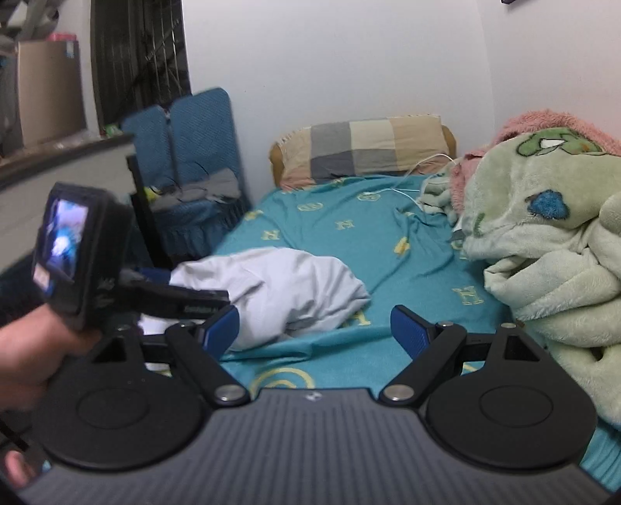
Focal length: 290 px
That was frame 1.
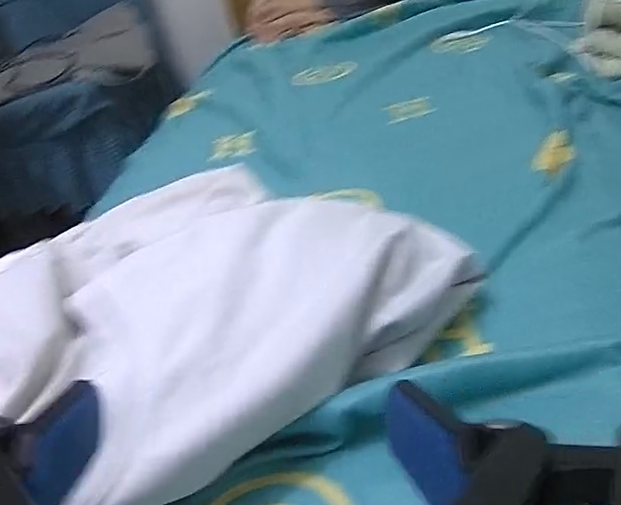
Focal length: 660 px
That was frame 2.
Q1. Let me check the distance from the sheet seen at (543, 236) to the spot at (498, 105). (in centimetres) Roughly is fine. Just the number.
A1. 22

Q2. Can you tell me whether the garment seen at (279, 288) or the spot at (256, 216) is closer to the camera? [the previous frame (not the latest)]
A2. garment seen at (279, 288)

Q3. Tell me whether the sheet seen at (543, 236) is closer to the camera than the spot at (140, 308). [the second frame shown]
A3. no

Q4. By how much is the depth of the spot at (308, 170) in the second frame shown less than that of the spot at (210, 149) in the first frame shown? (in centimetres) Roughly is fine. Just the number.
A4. 75

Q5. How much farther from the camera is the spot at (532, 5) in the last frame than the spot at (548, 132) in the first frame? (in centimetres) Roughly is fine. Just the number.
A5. 52

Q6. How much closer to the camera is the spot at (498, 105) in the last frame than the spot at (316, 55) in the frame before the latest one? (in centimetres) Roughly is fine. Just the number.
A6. 48

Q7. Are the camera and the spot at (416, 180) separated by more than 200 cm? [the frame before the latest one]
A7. no

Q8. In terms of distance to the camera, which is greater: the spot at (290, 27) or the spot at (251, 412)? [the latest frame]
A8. spot at (290, 27)

